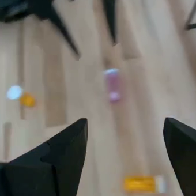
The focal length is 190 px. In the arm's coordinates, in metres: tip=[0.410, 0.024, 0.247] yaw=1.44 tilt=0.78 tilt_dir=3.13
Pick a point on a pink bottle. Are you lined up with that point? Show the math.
Pink bottle: at (112, 85)
Spot straight below the gripper: (132, 159)
Gap right in the picture: about -0.033 m
Gap up in the picture: about 0.146 m
Picture right, in the arm's axes = (cos(yaw), sin(yaw)) = (cos(1.44), sin(1.44)) = (0.130, 0.991)
Picture up, in the arm's axes = (-sin(yaw), cos(yaw)) = (-0.991, 0.130)
Move = gap right * picture right + gap up * picture up = -0.033 * (0.130, 0.991) + 0.146 * (-0.991, 0.130) = (-0.149, -0.014) m
Target = tip + move = (0.410, 0.024) + (-0.149, -0.014) = (0.261, 0.010) m
Length of the move = sqrt((-0.149)^2 + (-0.014)^2) = 0.150 m
Lined up (within 0.02 m)? 0.150 >= 0.02, so no
